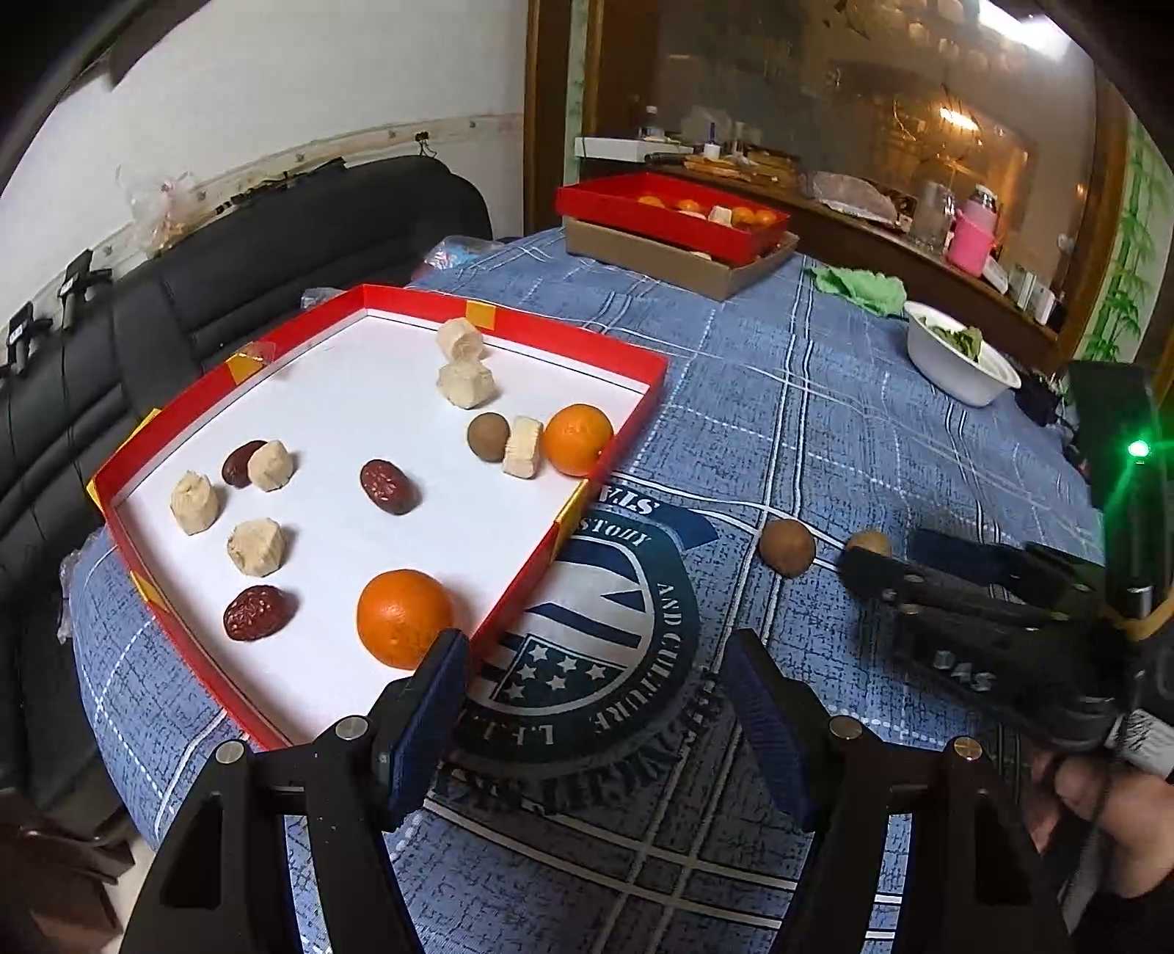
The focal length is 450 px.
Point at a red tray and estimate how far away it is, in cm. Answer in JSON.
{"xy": [609, 203], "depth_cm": 40.3}
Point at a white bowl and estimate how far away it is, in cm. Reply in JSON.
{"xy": [955, 376], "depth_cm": 30.2}
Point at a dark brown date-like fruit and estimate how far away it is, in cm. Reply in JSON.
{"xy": [258, 610], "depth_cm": 13.5}
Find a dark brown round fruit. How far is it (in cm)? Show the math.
Position in the image: (486, 435)
Edge pixels: (481, 459), (493, 413)
Size in the image = √((493 − 481)² + (459 − 413)²) = 48 px
Physical size ≈ 2.2 cm
Distance = focal length × physical size ÷ size in the image = 450 × 2.2 ÷ 48 = 20.6 cm
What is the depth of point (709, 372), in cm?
29.0
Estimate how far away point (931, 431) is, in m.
0.274
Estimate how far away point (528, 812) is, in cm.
12.0
